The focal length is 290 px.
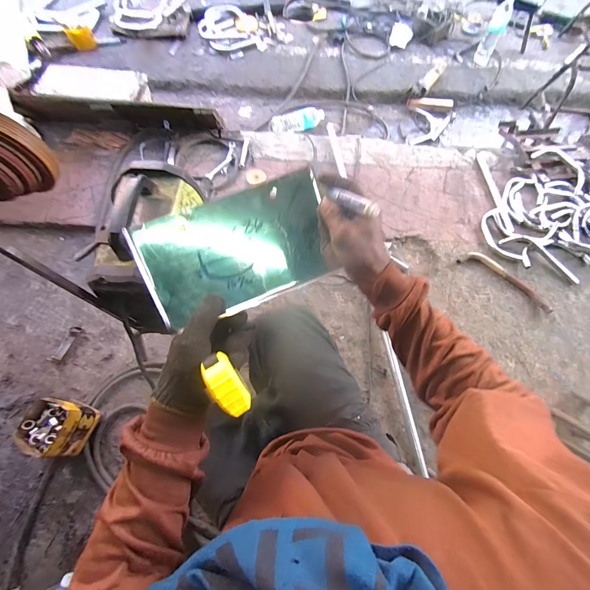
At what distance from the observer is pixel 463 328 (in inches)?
35.40

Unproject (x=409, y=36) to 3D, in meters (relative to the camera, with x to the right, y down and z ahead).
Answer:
(0.635, -1.413, 1.621)

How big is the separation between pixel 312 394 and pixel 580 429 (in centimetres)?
78.9

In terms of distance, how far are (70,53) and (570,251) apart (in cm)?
241.7

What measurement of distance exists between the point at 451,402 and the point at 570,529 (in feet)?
0.582

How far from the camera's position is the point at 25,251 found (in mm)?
1035

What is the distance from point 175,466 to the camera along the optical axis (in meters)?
0.319

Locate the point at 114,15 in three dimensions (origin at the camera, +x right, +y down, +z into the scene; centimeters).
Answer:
(-89.0, -138.8, 157.6)

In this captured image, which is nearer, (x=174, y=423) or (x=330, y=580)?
(x=330, y=580)

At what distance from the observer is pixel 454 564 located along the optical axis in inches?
5.96

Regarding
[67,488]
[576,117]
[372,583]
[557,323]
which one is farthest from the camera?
[576,117]

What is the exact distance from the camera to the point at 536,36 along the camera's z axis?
163.8 centimetres

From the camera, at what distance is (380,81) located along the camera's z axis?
5.063 feet

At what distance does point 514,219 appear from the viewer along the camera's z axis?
3.440 feet

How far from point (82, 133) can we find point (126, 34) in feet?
2.440

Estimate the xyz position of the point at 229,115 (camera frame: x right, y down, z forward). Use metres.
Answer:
(-0.319, -0.887, 1.516)

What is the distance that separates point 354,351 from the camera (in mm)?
892

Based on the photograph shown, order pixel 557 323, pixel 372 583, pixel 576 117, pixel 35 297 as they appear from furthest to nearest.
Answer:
1. pixel 576 117
2. pixel 35 297
3. pixel 557 323
4. pixel 372 583

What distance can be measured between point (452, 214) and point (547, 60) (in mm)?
1407

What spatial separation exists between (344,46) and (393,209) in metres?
1.144

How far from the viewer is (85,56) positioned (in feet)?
5.239

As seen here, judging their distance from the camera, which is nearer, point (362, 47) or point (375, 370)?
point (375, 370)

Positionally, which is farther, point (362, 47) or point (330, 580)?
point (362, 47)
